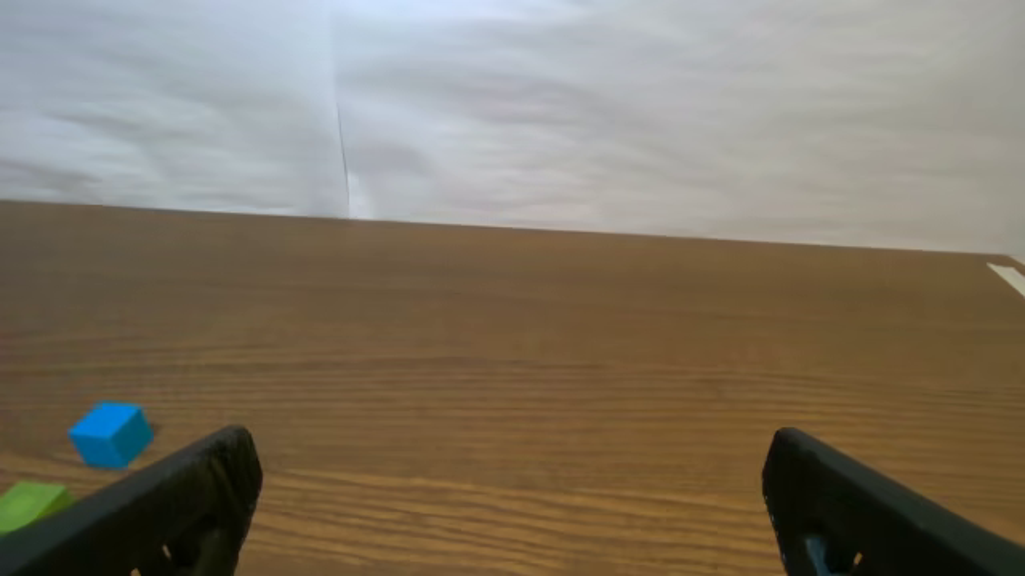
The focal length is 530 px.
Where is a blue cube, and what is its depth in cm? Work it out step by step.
Location: (111, 432)
Opposite edges: (89, 411), (136, 458)
Apparent size = sqrt((136 - 89)^2 + (458 - 411)^2) = 66 px
Real size ≈ 3.9 cm
Depth = focal length * real size / apparent size = 530 * 3.9 / 66 = 31.3 cm
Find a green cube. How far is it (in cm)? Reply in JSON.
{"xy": [29, 504], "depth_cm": 26.0}
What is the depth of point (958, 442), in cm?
35.6
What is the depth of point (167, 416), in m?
0.355
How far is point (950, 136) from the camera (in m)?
0.562
